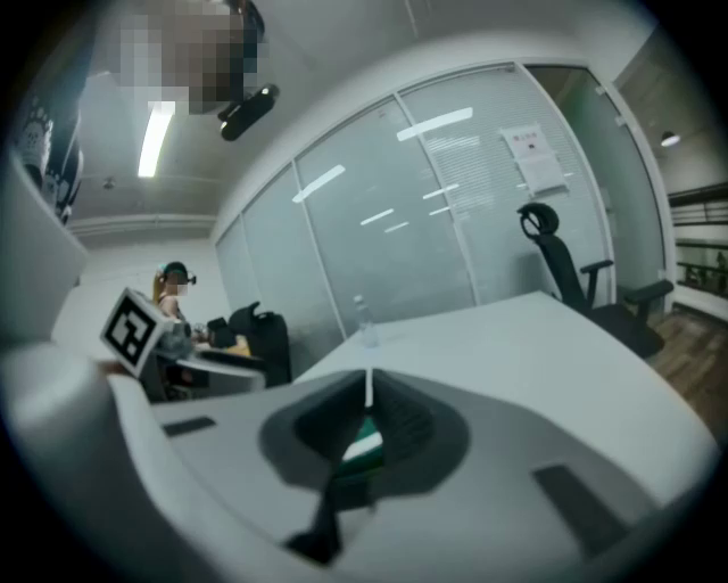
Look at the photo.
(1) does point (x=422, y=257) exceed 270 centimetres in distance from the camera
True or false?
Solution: False
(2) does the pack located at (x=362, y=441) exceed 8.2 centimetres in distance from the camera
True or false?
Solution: True
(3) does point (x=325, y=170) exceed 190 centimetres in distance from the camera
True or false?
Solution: False
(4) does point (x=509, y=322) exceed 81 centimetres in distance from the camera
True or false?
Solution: False
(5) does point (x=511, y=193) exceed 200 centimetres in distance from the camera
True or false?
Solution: False
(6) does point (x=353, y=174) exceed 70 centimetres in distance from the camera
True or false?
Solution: True
